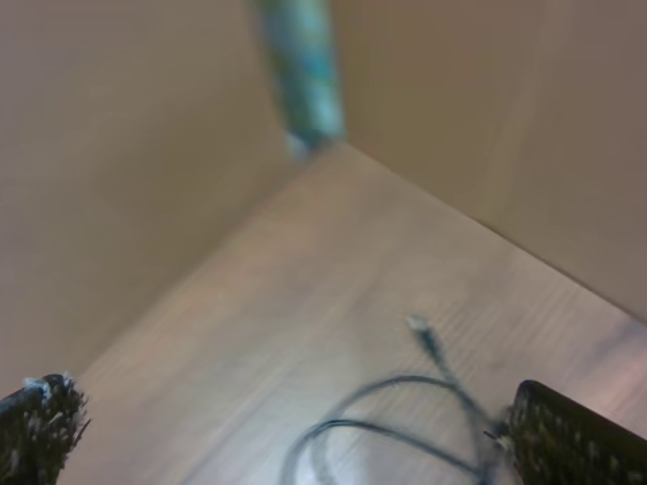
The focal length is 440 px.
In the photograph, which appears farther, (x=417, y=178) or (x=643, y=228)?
(x=417, y=178)

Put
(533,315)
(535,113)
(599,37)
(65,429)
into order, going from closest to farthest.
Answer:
(65,429)
(599,37)
(535,113)
(533,315)

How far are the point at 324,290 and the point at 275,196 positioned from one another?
14.5cm

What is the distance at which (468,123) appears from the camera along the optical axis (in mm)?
396

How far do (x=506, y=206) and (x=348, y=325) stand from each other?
0.198 meters

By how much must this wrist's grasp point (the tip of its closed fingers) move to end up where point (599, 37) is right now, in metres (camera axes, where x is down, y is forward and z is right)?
(-0.157, 0.171, 0.169)

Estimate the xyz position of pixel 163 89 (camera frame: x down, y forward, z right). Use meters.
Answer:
(-0.127, 0.355, -0.133)

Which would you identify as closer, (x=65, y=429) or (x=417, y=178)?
(x=65, y=429)

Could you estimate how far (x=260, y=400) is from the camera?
0.432m

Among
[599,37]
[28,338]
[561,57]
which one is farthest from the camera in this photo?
[28,338]

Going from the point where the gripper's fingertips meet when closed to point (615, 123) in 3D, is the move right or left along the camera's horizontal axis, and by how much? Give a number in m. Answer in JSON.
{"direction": "right", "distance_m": 0.200}

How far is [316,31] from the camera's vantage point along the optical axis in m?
0.443

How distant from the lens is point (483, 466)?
0.382 meters

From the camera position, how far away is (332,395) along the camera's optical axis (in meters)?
0.426

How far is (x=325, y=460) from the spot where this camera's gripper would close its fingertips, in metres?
0.346

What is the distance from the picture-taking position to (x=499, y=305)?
448 millimetres

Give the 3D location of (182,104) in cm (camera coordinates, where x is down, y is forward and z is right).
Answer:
(-12.2, 37.7, -12.4)

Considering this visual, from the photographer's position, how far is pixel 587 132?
32.1 centimetres

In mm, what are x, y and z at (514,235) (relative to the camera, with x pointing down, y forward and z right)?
(-8, 468, 199)

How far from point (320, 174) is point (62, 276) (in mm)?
313

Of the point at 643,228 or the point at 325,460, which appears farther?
the point at 325,460

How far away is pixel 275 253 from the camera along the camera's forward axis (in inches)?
20.10

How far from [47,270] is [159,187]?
121mm

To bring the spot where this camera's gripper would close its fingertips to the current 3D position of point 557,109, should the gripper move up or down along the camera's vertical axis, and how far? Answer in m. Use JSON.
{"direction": "up", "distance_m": 0.131}

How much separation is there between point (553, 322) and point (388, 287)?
16.0 centimetres

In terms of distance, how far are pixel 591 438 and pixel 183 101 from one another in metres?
0.380

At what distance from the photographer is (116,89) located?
323 millimetres
